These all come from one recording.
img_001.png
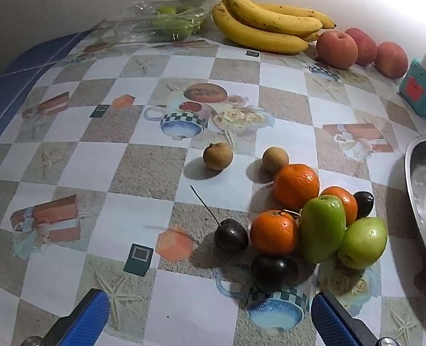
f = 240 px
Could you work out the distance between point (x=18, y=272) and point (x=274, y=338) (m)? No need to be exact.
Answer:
0.24
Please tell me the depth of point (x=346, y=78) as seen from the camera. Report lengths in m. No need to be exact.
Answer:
0.34
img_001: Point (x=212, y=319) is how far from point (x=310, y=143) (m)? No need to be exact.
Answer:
0.20
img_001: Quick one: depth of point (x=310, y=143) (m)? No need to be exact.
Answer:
0.25
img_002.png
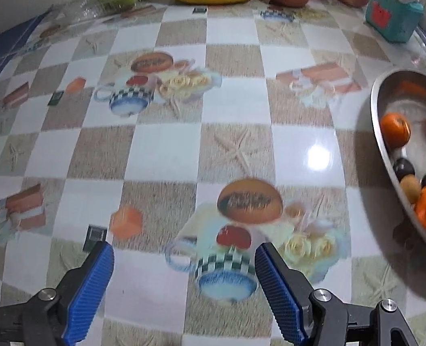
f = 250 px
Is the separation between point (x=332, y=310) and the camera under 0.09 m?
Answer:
yes
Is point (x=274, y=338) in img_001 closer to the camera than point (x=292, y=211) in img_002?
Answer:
yes
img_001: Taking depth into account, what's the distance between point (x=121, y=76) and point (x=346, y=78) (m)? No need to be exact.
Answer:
0.35
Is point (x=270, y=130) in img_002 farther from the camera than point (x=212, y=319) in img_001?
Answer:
yes
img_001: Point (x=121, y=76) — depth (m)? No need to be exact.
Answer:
0.33
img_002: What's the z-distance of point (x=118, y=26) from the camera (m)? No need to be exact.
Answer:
0.32
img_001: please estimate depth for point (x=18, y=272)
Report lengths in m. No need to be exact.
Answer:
0.17
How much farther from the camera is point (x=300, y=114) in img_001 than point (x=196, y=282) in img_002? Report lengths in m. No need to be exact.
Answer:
0.11
